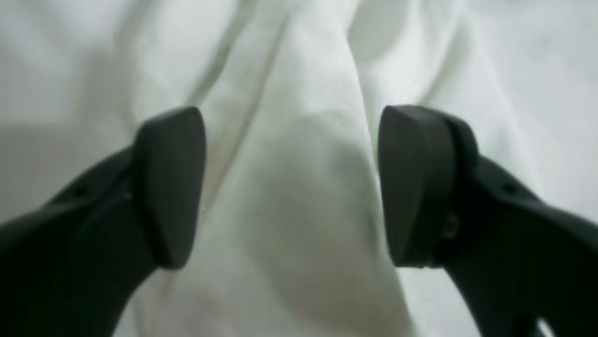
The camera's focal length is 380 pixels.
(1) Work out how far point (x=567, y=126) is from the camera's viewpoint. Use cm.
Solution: 17.8
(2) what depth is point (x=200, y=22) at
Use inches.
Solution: 7.7
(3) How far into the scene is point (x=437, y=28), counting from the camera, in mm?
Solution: 186
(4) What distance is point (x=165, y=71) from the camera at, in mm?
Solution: 193
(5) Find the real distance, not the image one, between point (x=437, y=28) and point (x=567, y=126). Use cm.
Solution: 7.8
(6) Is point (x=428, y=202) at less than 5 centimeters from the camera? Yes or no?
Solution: No
